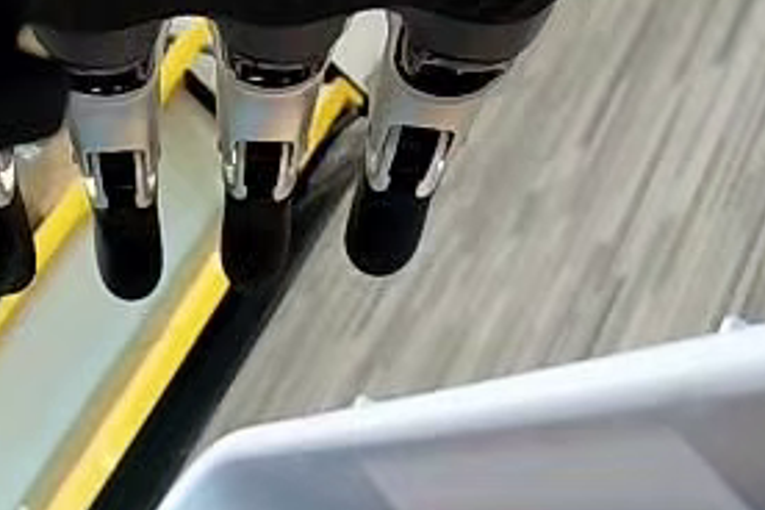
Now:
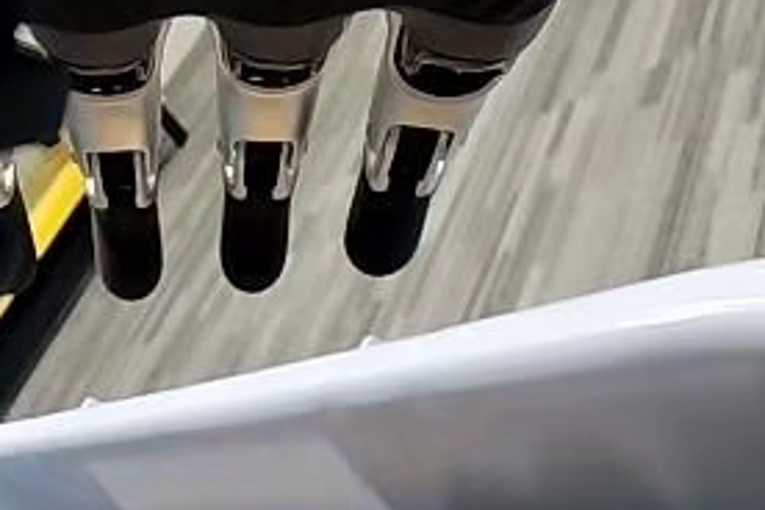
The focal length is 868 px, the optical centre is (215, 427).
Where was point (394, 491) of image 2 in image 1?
[761, 493]
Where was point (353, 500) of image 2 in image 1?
[705, 502]
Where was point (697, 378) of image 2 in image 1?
out of view
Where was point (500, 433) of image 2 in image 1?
out of view
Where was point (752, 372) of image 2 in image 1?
out of view
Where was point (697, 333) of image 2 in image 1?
out of view
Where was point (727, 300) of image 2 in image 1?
out of view
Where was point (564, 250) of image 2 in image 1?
out of view
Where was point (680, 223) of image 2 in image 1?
out of view
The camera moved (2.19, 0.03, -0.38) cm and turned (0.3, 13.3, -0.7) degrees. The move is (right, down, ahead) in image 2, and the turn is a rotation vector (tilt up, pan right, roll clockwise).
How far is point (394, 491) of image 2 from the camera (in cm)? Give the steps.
Same point in image 1: (761, 493)
Lens distortion: small
With the camera's turn undone = (761, 493) rotated by (-0.3, -13.3, 0.7) degrees = (511, 495)
Parallax in x = 511 − 394 = 117 px
Pixels from centre = 511 − 215 = 296 px
Depth = (focal length × move right − pixels from centre × move ahead) ÷ parallax = (868 × 2.19 − 296 × (-0.38)) ÷ 117 = (1900.92 − (-112.48)) ÷ 117 = 2013.4 ÷ 117 = 17.2 cm
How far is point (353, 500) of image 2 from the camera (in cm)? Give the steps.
Same point in image 1: (705, 502)
Lens distortion: small
With the camera's turn undone = (705, 502) rotated by (-0.3, -13.3, 0.7) degrees = (466, 504)
Parallax in x = 466 − 353 = 113 px
Pixels from centre = 466 − 215 = 251 px
Depth = (focal length × move right − pixels from centre × move ahead) ÷ parallax = (868 × 2.19 − 251 × (-0.38)) ÷ 113 = (1900.92 − (-95.38)) ÷ 113 = 1996.3 ÷ 113 = 17.7 cm
